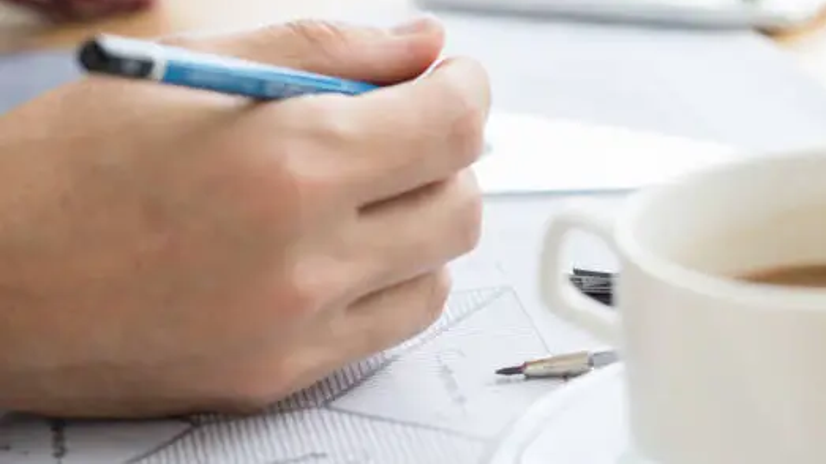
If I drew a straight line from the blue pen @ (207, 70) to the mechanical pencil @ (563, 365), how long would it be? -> 137mm.
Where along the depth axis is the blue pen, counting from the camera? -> 560mm.
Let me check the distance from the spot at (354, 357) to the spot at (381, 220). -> 39mm.
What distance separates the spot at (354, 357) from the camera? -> 634mm.
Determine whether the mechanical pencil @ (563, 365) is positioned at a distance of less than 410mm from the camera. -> No.
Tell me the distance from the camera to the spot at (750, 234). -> 579mm.
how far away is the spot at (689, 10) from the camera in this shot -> 1028mm.
